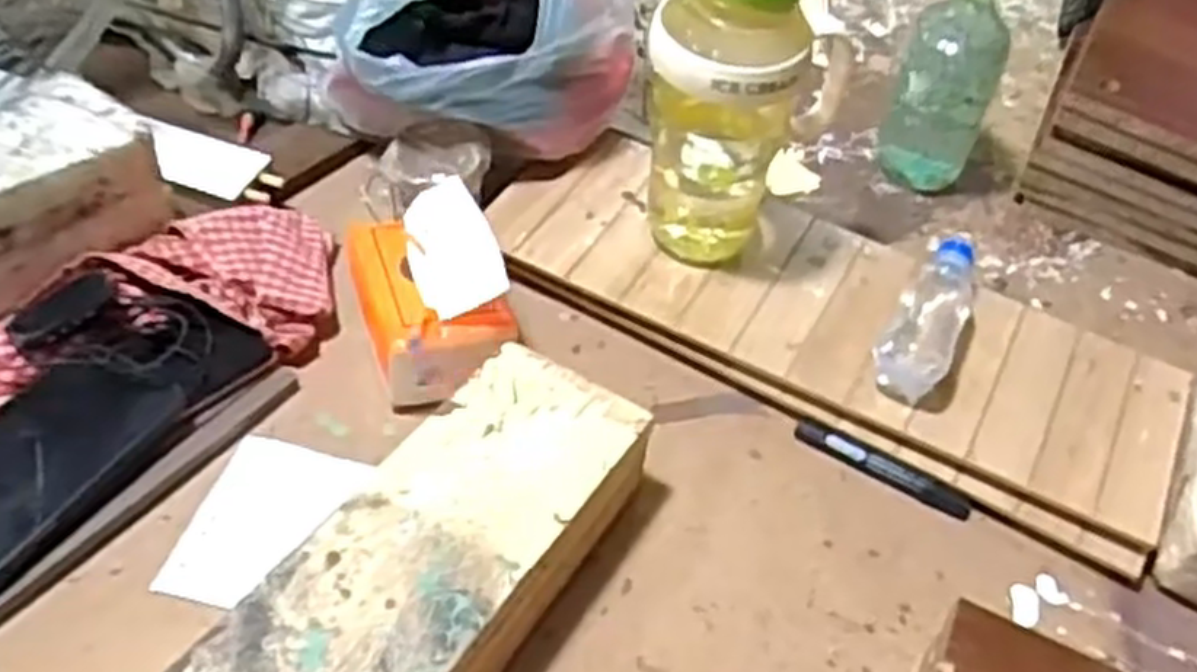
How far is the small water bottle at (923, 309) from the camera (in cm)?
78.3
